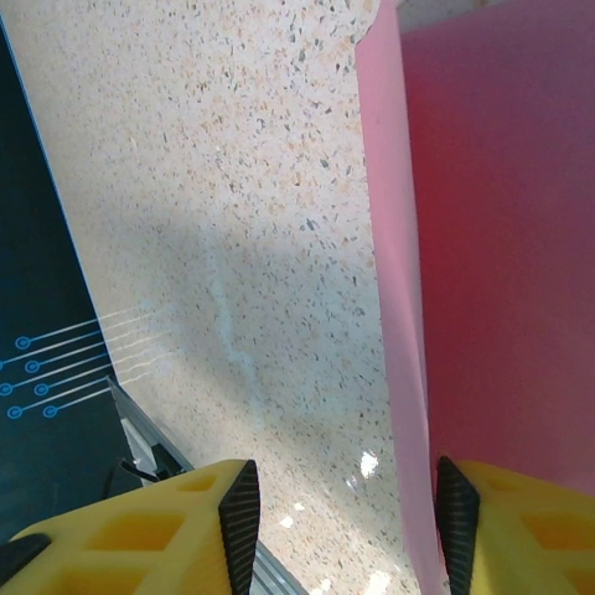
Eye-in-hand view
The pink sheet at (572, 123) on the left side of the tool? Return a boolean.
Answer: false
Could you tell me the side and height adjustment to line the gripper up with the pink paper at (379, 65)? Give it in millimetres.
Answer: 9mm right, 72mm up
